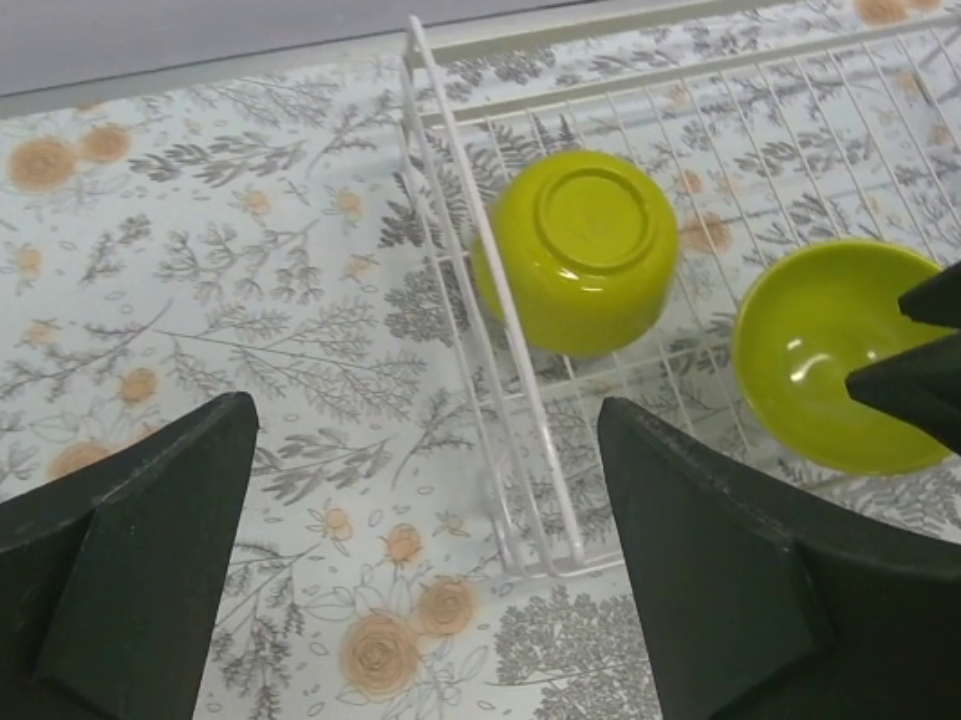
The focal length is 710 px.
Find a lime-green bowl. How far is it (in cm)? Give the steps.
Location: (821, 316)
Edge pixels: (837, 242), (840, 470)
Span in pixels = √((840 - 837)² + (470 - 242)²) = 228 px
Physical span ≈ 10.9 cm
Depth = focal length · physical span / span in pixels = 710 · 10.9 / 228 = 33.9 cm
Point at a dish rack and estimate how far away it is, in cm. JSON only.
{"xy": [826, 132], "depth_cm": 49.3}
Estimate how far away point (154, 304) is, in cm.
41.6
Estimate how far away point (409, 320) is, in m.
0.42
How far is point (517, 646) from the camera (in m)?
0.37
